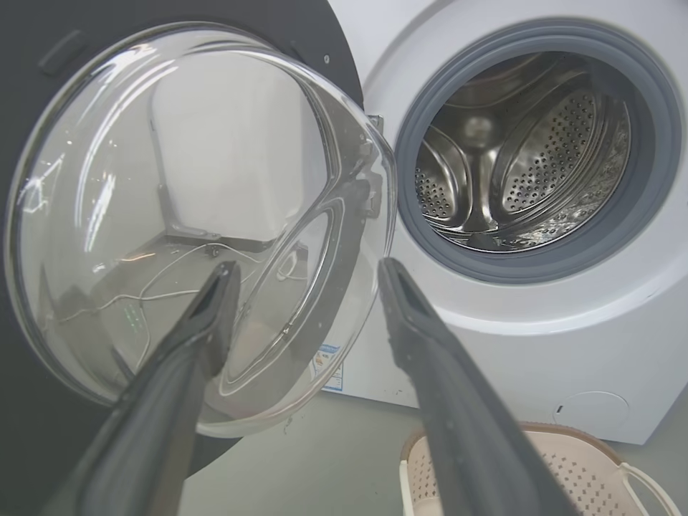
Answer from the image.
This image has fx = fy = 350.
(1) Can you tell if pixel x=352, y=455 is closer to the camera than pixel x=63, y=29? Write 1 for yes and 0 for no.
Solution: 0
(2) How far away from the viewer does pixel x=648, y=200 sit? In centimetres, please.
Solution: Approximately 46.2 cm
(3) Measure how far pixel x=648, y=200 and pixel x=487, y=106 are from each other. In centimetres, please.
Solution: Approximately 40.9 cm
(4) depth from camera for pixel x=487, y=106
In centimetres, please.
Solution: Approximately 77.2 cm
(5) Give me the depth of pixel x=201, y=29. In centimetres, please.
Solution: Approximately 21.8 cm
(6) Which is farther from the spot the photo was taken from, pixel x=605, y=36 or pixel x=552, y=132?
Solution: Pixel x=552, y=132
